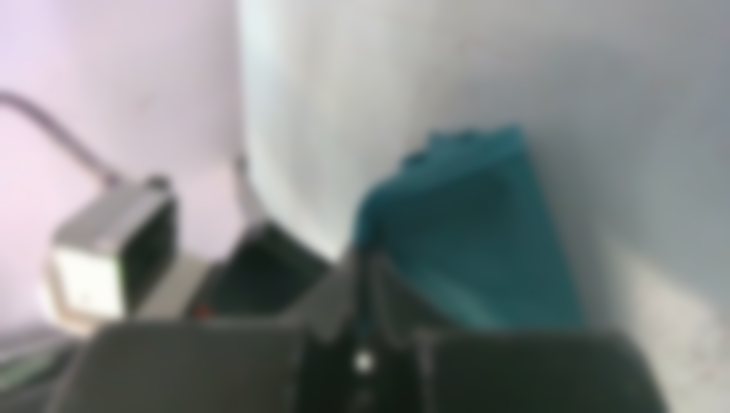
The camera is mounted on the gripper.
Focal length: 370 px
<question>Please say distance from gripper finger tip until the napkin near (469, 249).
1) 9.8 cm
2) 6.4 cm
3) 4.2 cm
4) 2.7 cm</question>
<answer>3)</answer>
